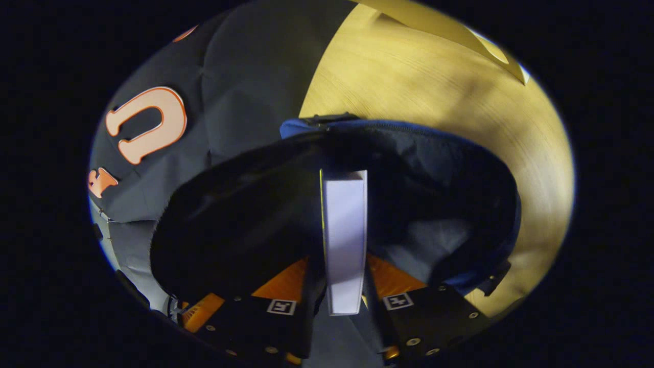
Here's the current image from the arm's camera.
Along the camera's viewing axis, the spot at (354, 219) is 97 mm out.
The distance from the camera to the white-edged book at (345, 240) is 101 mm.
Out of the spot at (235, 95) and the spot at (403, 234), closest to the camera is the spot at (403, 234).
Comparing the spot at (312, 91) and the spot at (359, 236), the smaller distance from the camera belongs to the spot at (359, 236).
